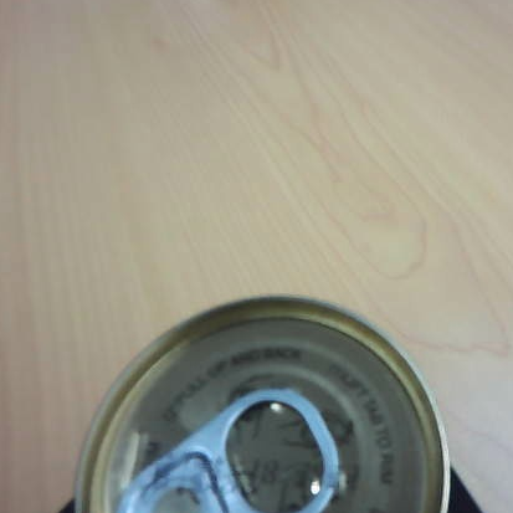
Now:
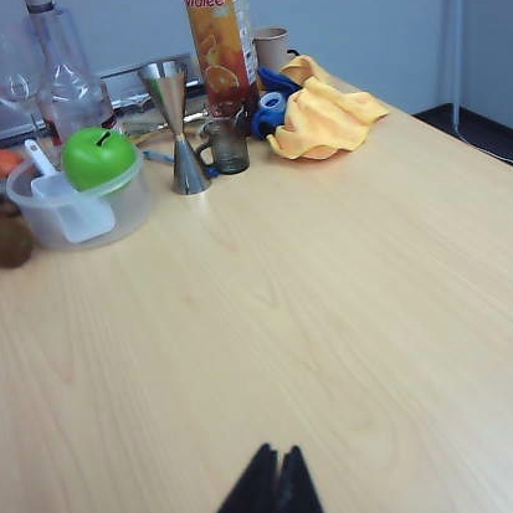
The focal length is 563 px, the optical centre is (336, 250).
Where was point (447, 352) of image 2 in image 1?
out of view
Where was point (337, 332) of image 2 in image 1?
[357, 106]
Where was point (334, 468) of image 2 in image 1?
[325, 259]
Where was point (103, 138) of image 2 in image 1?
out of view
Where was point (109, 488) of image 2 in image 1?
out of view
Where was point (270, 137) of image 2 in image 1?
out of view
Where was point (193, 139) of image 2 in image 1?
out of view
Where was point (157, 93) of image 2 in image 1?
out of view
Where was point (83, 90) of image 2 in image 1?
out of view
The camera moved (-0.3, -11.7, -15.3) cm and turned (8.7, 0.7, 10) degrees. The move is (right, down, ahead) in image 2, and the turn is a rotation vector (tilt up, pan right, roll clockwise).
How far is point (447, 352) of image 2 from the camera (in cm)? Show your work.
Match in image 1: out of view, so can't triangulate
Estimated depth ≈ 50.7 cm
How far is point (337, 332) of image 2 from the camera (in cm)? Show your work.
Match in image 1: (357, 106)
Lens distortion: small
Corrected for the turn = (357, 106) rotated by (-8.7, -0.7, -10) degrees = (332, 193)
Disparity in y = 193 - 332 = -139 px
Pixels from centre = 193 - 250 = -57 px
Depth = (focal length · move down - pixels from centre · move ahead) / disparity = (563 · (-11.7) - (-57) · (-15.3)) / (-139) = (-6587.1 - 872.1) / (-139) = -7459.2 / (-139) = 53.7 cm
